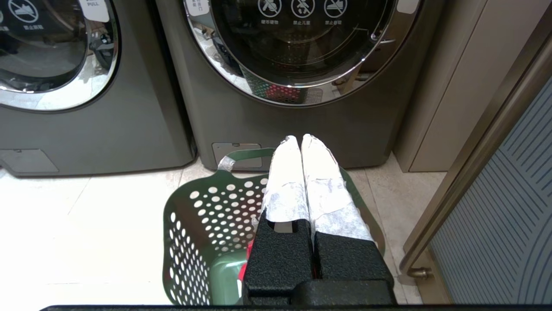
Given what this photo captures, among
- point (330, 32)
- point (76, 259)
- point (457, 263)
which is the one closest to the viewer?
point (457, 263)

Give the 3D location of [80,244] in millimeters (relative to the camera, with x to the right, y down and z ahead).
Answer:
(-587, 262, 833)

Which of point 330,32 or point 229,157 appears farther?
point 330,32

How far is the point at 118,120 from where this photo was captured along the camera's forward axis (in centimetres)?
85.7

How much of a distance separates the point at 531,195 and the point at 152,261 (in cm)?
85.5

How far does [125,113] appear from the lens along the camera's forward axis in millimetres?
843

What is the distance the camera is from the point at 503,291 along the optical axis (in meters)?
0.46

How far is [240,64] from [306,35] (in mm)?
178

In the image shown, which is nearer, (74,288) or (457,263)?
(457,263)

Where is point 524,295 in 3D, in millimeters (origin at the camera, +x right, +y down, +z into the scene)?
(372, 209, 422)

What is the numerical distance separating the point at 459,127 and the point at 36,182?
1450 millimetres

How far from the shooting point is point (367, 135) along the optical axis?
0.91 metres

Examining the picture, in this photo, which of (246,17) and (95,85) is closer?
(246,17)

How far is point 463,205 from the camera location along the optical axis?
0.54m

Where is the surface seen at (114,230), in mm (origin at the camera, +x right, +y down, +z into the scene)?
(-505, 228, 868)

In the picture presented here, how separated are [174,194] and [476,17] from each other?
0.78 meters

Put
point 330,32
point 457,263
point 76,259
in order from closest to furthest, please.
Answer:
point 457,263 < point 330,32 < point 76,259

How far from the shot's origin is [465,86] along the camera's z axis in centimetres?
77.1

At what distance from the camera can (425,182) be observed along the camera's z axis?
3.259 feet

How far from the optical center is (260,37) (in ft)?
2.24

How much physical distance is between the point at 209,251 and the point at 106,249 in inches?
13.33

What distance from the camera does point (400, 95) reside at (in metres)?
0.82

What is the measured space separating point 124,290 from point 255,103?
610 millimetres
